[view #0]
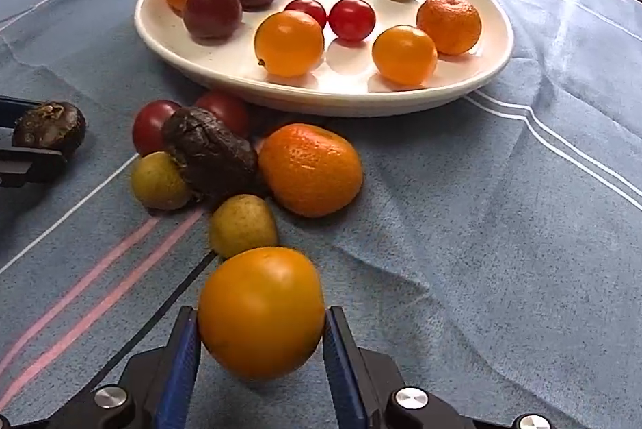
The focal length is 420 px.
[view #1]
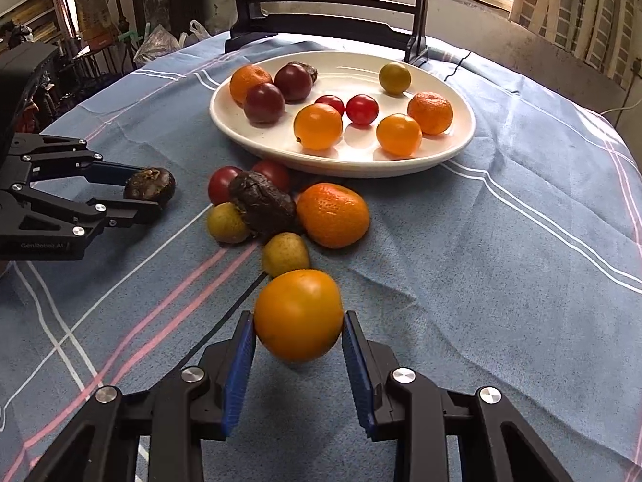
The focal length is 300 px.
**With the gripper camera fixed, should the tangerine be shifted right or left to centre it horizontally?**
Left.

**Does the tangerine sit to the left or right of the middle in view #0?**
Right.

